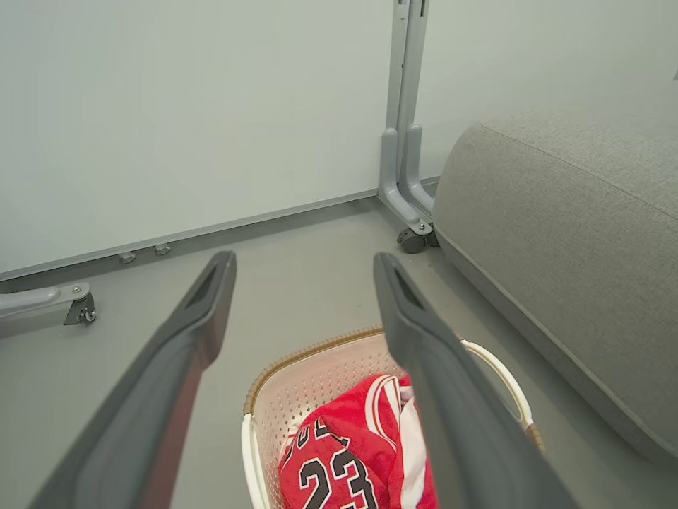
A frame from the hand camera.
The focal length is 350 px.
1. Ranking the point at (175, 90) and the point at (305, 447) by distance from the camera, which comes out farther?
The point at (175, 90).
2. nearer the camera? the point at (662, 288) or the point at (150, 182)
The point at (662, 288).
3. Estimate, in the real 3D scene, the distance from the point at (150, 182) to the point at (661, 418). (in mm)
872 mm.
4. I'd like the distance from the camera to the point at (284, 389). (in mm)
462 mm.
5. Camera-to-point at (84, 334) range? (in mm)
650 mm.
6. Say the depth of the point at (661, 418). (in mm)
411 mm.
